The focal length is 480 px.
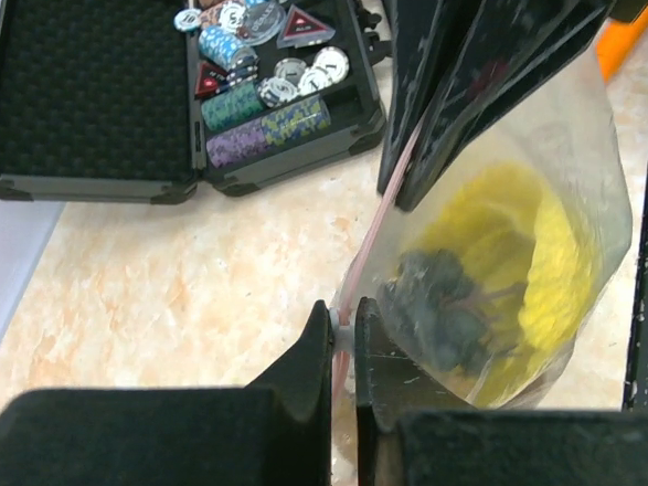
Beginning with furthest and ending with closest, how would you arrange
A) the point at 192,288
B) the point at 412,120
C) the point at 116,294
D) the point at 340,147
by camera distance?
the point at 116,294 > the point at 192,288 > the point at 340,147 > the point at 412,120

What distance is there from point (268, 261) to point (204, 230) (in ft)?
0.333

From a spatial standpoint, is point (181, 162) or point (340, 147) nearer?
point (340, 147)

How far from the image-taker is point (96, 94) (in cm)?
57.4

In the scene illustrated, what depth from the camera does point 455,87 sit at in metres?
0.116

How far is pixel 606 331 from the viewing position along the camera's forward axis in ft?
1.238

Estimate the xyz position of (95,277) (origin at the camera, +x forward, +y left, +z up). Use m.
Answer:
(0.615, 0.288, -0.044)

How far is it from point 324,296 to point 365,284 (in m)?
0.325

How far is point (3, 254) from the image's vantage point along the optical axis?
662mm

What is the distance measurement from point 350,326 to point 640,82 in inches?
18.56

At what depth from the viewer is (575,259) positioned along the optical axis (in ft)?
0.800

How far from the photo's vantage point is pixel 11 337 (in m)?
0.632

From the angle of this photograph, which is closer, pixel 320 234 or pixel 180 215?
pixel 320 234

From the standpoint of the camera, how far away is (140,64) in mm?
613

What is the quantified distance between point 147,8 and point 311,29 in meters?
0.256

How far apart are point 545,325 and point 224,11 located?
546 millimetres

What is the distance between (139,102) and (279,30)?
18.9 centimetres

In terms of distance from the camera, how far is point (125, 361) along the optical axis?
0.548 metres

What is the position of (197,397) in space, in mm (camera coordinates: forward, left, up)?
(35, 9, -11)

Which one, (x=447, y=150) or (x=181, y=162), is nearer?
(x=447, y=150)

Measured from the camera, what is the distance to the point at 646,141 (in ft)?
1.373

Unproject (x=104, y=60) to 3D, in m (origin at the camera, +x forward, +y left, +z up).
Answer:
(0.602, 0.271, 0.226)

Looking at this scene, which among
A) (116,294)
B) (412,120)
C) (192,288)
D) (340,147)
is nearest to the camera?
(412,120)
